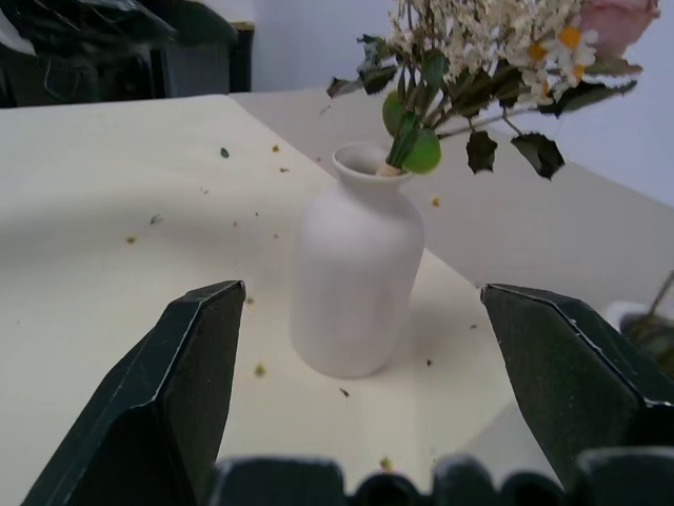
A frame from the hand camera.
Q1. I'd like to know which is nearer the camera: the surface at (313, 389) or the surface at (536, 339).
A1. the surface at (536, 339)

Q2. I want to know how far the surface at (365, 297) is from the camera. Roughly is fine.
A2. 235 millimeters

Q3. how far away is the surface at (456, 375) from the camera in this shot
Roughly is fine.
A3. 295 millimeters

